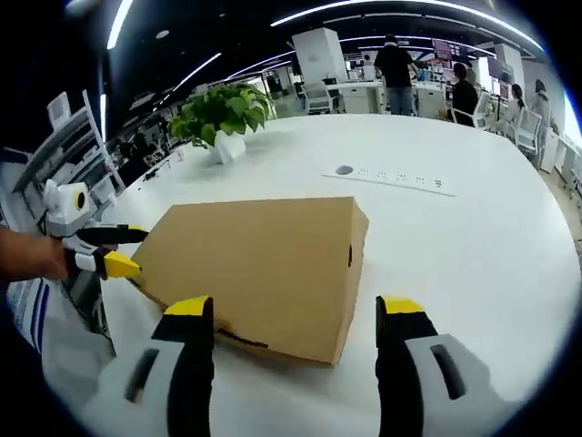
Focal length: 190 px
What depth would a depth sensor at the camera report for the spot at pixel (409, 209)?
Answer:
about 0.274 metres
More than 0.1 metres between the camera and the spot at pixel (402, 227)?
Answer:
yep
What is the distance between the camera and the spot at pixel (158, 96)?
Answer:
about 4.413 metres
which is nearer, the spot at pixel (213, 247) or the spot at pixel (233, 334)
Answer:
the spot at pixel (233, 334)
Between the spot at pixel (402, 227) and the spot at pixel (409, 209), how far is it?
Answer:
about 0.044 metres
